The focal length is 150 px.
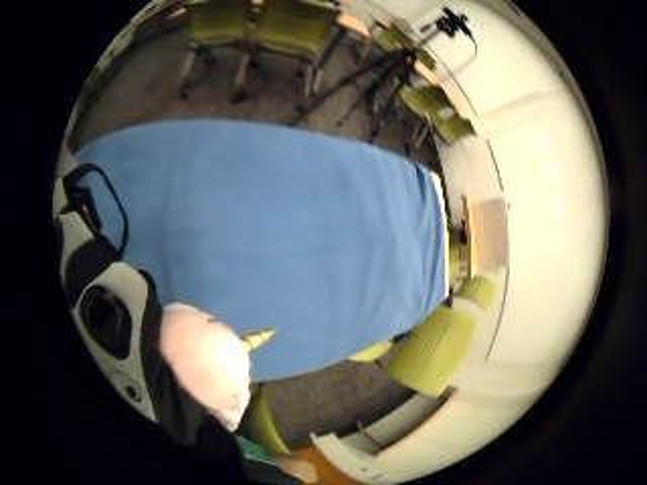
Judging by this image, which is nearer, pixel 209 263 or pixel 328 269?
pixel 209 263

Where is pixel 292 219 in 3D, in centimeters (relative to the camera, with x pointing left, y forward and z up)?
(5.8, 23.9, 2.3)

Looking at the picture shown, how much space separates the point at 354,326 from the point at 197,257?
0.31 meters

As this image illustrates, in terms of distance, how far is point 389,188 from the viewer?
1.122 ft

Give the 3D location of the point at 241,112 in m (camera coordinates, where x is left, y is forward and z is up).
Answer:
(0.628, 0.808, 0.879)

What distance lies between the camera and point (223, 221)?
0.19m

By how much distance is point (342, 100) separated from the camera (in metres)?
1.19

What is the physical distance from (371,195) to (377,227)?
0.07 meters

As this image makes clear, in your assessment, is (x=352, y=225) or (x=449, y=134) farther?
(x=449, y=134)

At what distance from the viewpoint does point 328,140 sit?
27.5cm

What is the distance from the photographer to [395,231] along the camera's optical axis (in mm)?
342

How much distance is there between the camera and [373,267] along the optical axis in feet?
1.01

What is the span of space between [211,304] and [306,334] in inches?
6.47

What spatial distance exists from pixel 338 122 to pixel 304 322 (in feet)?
4.57

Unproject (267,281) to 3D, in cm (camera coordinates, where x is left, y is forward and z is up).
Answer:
(9.1, 21.4, -7.3)

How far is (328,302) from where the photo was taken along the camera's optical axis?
25.7cm

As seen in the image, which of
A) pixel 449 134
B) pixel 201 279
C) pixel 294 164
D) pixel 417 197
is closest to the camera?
pixel 201 279

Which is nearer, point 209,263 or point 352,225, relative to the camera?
point 209,263

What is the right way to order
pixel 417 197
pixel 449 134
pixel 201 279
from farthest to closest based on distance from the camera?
1. pixel 449 134
2. pixel 417 197
3. pixel 201 279

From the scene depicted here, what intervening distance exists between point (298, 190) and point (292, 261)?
115mm

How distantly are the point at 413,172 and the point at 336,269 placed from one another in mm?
366

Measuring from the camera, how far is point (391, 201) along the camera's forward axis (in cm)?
34.3

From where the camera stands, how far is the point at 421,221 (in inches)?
15.63
